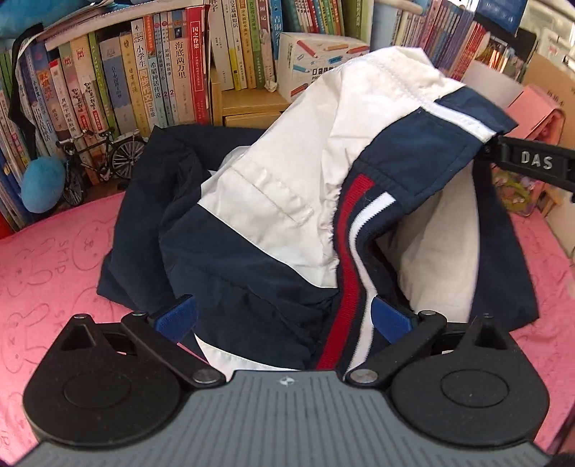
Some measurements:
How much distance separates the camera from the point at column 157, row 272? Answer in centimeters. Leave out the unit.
22.4
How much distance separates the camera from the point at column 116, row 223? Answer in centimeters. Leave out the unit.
24.4
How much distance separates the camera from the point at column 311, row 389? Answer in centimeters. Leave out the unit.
5.6
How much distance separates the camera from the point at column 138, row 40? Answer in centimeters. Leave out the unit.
21.7
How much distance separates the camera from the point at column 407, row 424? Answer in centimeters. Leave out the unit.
4.1
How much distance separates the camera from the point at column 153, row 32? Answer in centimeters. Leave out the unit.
21.8
